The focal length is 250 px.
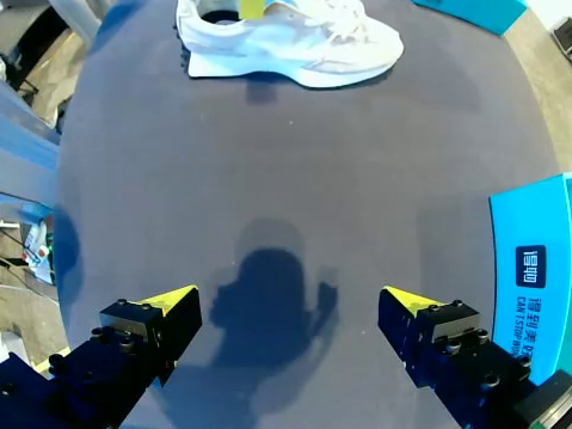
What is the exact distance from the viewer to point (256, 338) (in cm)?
25.2

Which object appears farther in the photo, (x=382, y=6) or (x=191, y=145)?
(x=382, y=6)

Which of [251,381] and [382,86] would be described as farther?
[382,86]

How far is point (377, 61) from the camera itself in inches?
10.14

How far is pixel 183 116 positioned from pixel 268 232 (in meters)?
0.176

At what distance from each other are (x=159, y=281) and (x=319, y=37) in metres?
0.323

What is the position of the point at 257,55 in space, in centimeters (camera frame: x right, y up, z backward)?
(-3.4, 17.9, -24.3)

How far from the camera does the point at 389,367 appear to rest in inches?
9.95

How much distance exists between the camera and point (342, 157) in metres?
0.278

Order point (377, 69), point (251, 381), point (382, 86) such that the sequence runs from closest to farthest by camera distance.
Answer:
point (251, 381) < point (377, 69) < point (382, 86)

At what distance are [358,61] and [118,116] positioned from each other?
32.4 cm

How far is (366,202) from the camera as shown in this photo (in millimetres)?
273

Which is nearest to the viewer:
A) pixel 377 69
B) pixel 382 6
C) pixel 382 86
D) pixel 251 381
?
pixel 251 381

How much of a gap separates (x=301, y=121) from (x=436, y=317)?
255mm

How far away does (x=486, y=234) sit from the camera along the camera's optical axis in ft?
0.907

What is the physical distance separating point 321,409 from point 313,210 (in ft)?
0.823

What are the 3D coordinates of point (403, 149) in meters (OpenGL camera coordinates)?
(0.146, 0.079, -0.283)

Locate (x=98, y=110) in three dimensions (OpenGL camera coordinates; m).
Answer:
(-0.278, 0.147, -0.270)

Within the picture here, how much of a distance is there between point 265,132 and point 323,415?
0.359m

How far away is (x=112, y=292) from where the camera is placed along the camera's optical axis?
0.247m

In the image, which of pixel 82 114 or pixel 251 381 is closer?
pixel 251 381

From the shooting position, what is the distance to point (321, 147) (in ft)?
0.911

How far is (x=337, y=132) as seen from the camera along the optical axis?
28.1cm
